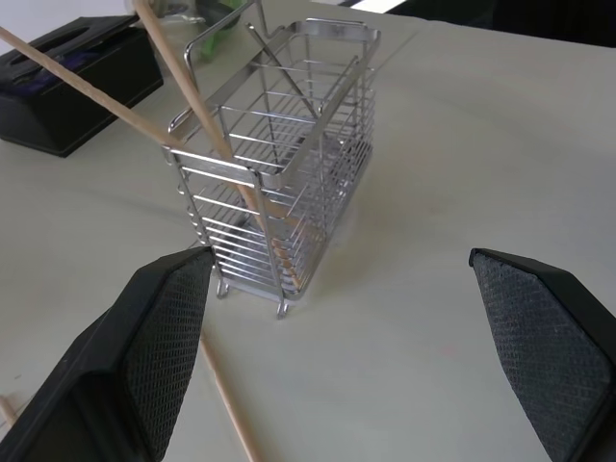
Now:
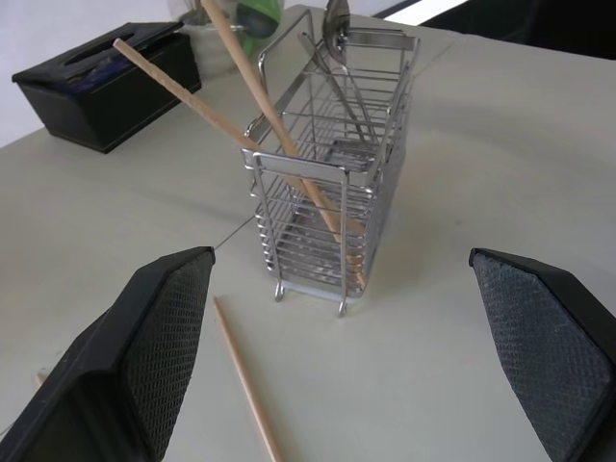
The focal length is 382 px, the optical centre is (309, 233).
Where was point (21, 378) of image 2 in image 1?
out of view
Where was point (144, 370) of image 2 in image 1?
on the gripper
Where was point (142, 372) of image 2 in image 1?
on the gripper
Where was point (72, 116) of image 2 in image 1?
[23, 119]
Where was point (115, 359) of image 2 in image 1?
on the gripper
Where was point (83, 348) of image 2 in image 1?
on the gripper
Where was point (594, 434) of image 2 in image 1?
on the gripper
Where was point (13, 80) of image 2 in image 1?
out of view
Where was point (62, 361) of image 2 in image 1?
on the gripper
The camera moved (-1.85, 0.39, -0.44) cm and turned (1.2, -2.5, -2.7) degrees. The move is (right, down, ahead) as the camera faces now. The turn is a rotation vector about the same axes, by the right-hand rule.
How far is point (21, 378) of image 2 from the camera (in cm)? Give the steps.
Same point in image 1: out of view, so can't triangulate
Depth by eye ≈ 27.8 cm
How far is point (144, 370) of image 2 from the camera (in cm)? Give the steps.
Same point in image 1: it moves with the camera, so can't triangulate
Depth by eye ≈ 6.3 cm
